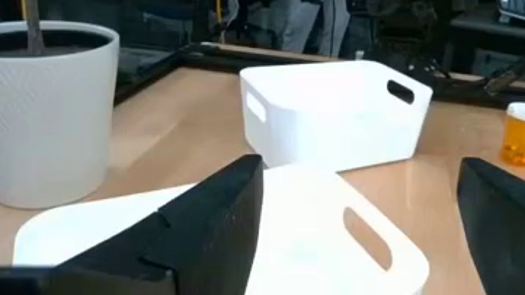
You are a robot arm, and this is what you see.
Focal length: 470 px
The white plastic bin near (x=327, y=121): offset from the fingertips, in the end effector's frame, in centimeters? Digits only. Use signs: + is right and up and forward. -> (-0.5, -12.1, 32.7)
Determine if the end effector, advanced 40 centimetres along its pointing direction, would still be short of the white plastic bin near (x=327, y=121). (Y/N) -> N.
